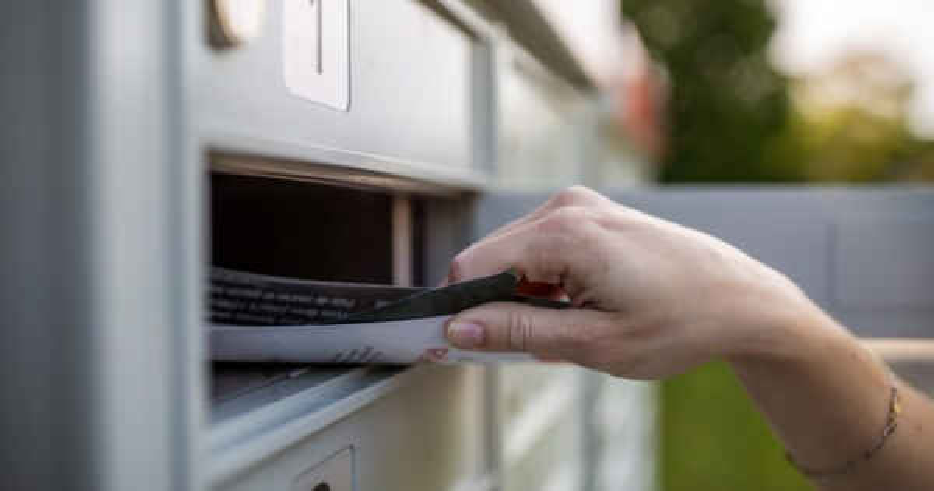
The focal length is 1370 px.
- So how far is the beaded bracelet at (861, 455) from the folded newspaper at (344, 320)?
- 25.9 cm
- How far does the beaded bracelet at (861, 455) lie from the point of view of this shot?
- It's roughly 66.5 cm from the lens.
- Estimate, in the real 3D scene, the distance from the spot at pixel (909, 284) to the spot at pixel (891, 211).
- Straight line: 4.5 cm.
